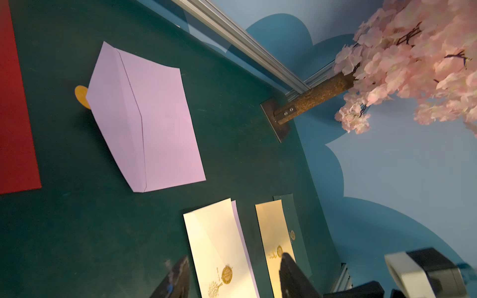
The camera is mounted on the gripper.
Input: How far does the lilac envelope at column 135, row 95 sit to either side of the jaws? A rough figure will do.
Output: left by 0.15 m
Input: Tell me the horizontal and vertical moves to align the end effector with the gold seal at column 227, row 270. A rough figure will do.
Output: left by 0.01 m; down by 0.19 m
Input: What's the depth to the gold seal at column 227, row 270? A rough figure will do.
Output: 0.28 m
